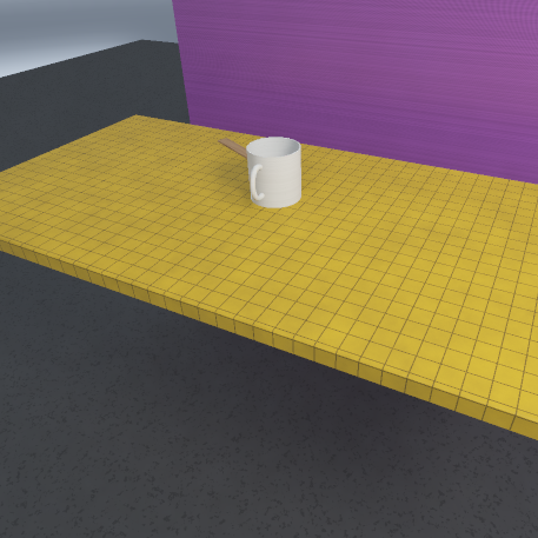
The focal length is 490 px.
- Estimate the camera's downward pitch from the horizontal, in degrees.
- 35°
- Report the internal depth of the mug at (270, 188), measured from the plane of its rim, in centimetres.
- 9.2 cm
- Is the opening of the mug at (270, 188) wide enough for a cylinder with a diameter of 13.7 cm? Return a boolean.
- false
